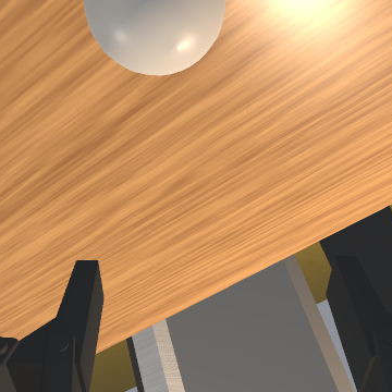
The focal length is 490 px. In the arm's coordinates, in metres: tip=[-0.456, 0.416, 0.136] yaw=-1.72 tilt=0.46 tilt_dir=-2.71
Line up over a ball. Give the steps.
Ball: pixel (155, 32)
Where the gripper would land: (133, 31)
Offset right in the picture: about 0.009 m
Offset up in the picture: about 0.000 m
Picture right, in the arm's axes = (cos(yaw), sin(yaw)) = (cos(-1.72), sin(-1.72)) = (-0.149, -0.989)
Picture up, in the arm's axes = (-sin(yaw), cos(yaw)) = (0.989, -0.149)
Move = offset right * picture right + offset up * picture up = 0.009 * (-0.149, -0.989) + 0.000 * (0.989, -0.149) = (-0.001, -0.009) m
Goal = tip + move = (-0.456, 0.416) + (-0.001, -0.009) = (-0.457, 0.407) m
Length of the move = sqrt((-0.001)^2 + (-0.009)^2) = 0.009 m
Lined up before moving (within 0.02 m)? 0.009 < 0.02, so yes
